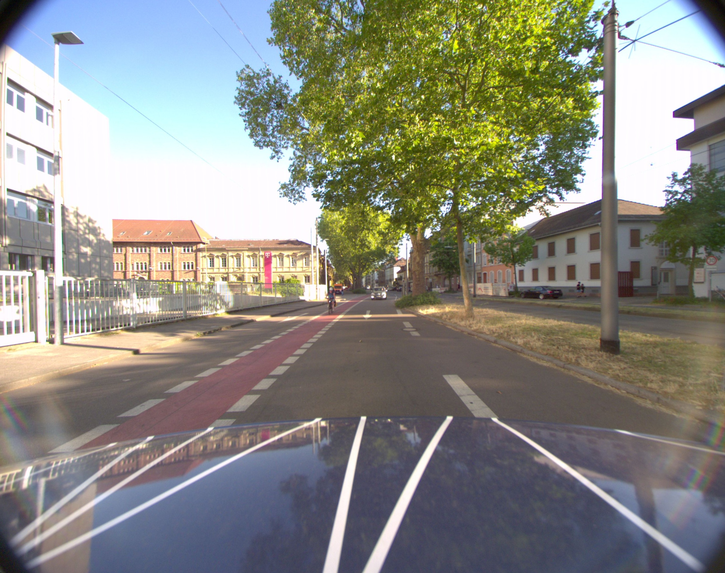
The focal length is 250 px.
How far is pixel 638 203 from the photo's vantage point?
98.1 ft

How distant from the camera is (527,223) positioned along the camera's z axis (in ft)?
134

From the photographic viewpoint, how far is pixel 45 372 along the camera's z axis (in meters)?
5.46

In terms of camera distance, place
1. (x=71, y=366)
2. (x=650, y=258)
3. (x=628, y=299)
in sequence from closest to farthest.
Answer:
(x=71, y=366), (x=628, y=299), (x=650, y=258)

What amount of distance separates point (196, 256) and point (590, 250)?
214ft

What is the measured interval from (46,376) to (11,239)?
28235mm

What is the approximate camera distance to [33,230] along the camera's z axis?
22.7 metres

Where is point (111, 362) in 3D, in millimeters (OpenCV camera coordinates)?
(-6155, 1781, 6215)

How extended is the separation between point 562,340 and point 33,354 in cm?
1361

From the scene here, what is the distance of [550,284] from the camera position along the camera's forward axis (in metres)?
33.8

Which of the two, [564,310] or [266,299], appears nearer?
[564,310]

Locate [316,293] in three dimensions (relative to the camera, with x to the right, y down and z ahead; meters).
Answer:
(-6.22, 0.57, 33.56)

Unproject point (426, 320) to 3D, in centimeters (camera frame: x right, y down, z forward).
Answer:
(290, 144, 1177)

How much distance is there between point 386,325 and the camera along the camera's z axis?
10883 millimetres

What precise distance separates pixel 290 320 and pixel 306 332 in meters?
4.52

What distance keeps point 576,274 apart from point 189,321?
1497 inches

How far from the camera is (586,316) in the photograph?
12878 mm

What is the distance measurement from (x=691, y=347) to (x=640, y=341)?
2.64 feet

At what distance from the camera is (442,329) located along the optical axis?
936cm

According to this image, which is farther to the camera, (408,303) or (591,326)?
(408,303)

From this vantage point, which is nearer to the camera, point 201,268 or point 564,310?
point 564,310

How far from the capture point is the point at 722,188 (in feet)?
52.2

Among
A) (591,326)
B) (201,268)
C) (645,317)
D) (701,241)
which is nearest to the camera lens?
(591,326)
